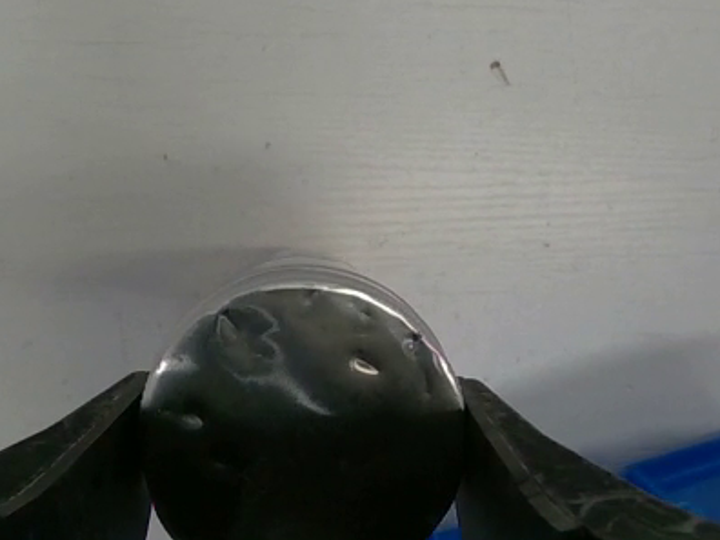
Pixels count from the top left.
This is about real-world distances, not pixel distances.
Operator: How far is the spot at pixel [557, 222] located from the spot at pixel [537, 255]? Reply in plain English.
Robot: The real-world distance between the spot at pixel [557, 222] and the spot at pixel [537, 255] is approximately 14 mm.
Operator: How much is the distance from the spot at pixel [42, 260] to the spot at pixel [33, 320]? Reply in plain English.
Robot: The Euclidean distance from the spot at pixel [42, 260] to the spot at pixel [33, 320] measures 23 mm.
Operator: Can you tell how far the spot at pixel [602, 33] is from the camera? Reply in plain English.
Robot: The spot at pixel [602, 33] lies at roughly 270 mm from the camera.
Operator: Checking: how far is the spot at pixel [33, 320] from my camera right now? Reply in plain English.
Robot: The spot at pixel [33, 320] sits 261 mm from the camera.
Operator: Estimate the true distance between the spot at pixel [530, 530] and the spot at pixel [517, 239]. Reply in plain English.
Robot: The real-world distance between the spot at pixel [530, 530] and the spot at pixel [517, 239] is approximately 198 mm.
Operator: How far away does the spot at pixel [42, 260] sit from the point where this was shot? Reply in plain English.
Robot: Looking through the camera, the spot at pixel [42, 260] is about 260 mm away.
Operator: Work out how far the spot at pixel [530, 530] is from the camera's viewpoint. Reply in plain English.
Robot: Relative to the camera, the spot at pixel [530, 530] sits at a depth of 83 mm.
